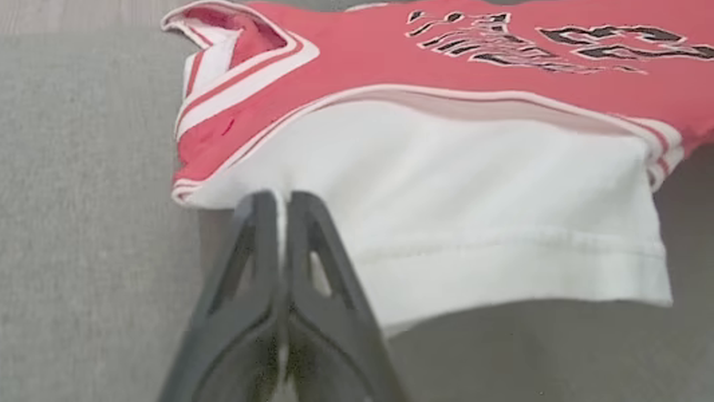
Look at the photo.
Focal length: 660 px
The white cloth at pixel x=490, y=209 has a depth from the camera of 16.2 cm.
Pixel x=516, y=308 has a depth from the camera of 23.3 cm.
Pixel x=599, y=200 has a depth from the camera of 16.8 cm.
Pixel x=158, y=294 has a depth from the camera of 21.7 cm.
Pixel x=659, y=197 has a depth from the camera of 28.2 cm.
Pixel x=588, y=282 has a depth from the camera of 15.5 cm.
